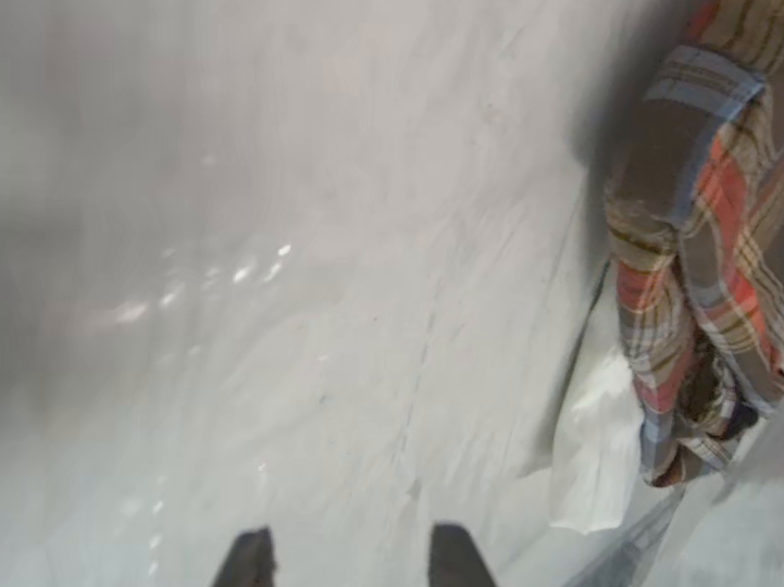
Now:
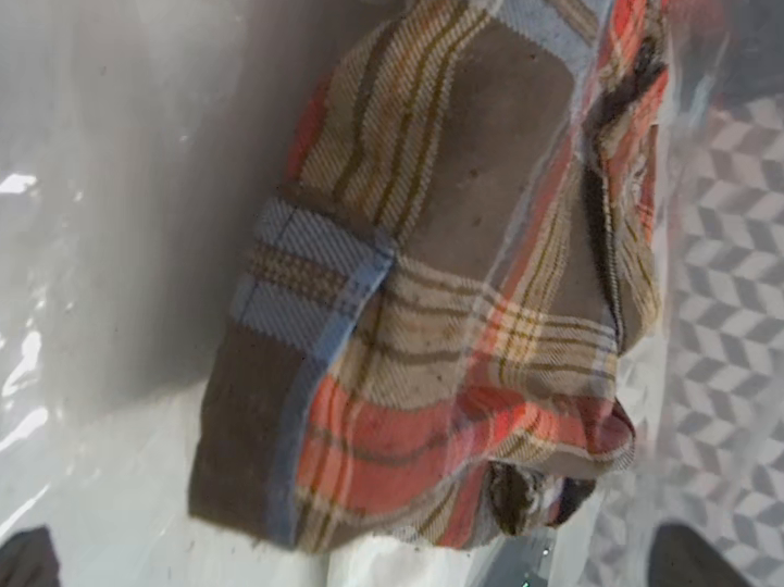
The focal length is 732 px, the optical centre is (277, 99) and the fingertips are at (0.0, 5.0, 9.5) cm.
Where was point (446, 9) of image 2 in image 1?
out of view
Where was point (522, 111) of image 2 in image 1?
out of view
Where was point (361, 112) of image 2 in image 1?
[746, 8]
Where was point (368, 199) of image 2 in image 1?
[746, 53]
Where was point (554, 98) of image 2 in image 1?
out of view
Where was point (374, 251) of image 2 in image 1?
[753, 76]
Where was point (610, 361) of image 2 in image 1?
[783, 334]
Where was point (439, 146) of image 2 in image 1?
out of view
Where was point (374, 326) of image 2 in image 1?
[744, 119]
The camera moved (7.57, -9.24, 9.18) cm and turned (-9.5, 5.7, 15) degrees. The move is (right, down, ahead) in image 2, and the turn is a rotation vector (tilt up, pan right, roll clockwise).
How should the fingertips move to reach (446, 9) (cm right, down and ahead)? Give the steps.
In image 1: out of view, so can't triangulate
Depth by eye ≈ 13.1 cm
Right of the camera = (x - centre x) × depth / focal length = (446 - 277) × 13.1 / 732 = 3.0 cm
Down from the camera = (y - centre y) × depth / focal length = (9 - 99) × 13.1 / 732 = -1.6 cm
From the fingertips = (right, down, depth) - fingertips = (3.0, -1.6, 13.1) - (0.0, 5.0, 9.5) = (3.0, -6.6, 3.6) cm
Is that point where the fingertips would close? no
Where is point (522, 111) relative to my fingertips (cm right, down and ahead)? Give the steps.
In image 1: out of view, so can't triangulate
Depth by eye ≈ 13.3 cm
Right of the camera = (x - centre x) × depth / focal length = (522 - 277) × 13.3 / 732 = 4.5 cm
Down from the camera = (y - centre y) × depth / focal length = (111 - 99) × 13.3 / 732 = 0.2 cm
From the fingertips = (right, down, depth) - fingertips = (4.5, 0.2, 13.3) - (0.0, 5.0, 9.5) = (4.5, -4.8, 3.8) cm
Is that point where the fingertips would close? no
